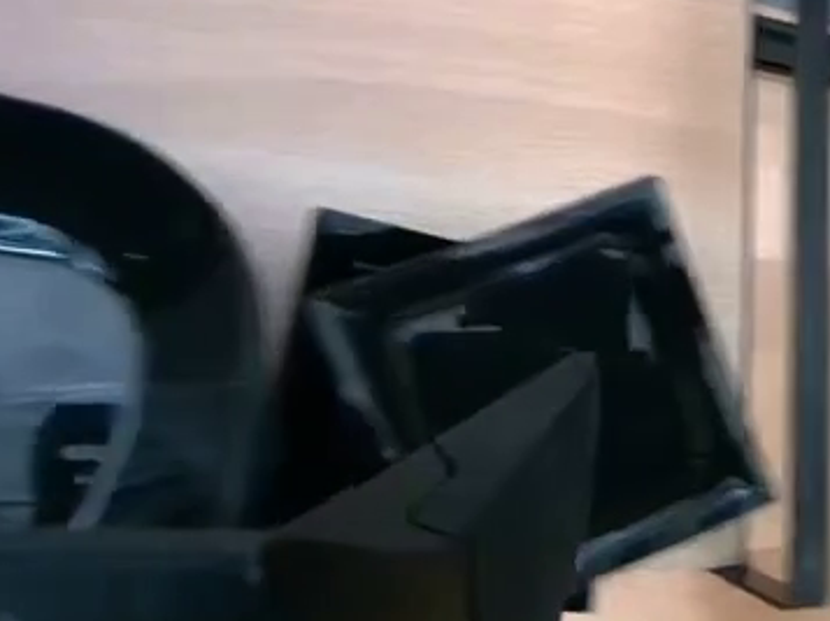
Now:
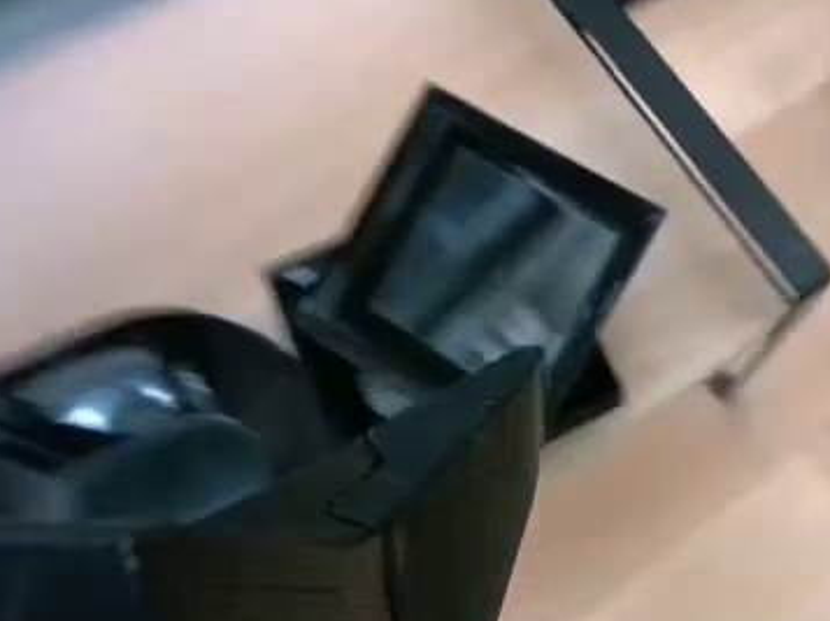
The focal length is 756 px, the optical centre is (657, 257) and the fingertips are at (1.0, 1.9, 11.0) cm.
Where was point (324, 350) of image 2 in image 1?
[322, 361]
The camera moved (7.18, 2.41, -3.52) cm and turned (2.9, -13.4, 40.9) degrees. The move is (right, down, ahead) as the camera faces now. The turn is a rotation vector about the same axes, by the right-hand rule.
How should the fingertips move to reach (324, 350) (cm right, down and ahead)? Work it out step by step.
In image 1: (322, 361)
Lens distortion: small
Without the rotation = (322, 361) rotated by (-2.9, 13.4, -40.9) degrees = (653, 518)
Shift in x = 653 - 324 = 329 px
Pixels from centre = 653 - 657 = -4 px
Depth = (focal length * move right - pixels from centre * move ahead) / shift = (756 * 7.18 - (-4) * (-3.52)) / 329 = (5428.08 - 14.08) / 329 = 5414 / 329 = 16.5 cm
Right of the camera = (x - centre x) * depth / focal length = (324 - 657) * 16.5 / 756 = -7.3 cm
Down from the camera = (y - centre y) * depth / focal length = (350 - 257) * 16.5 / 756 = 2.0 cm
From the fingertips = (right, down, depth) - fingertips = (-7.3, 2.0, 16.5) - (1.0, 1.9, 11.0) = (-8.3, 0.1, 5.5) cm
Between the fingers? no
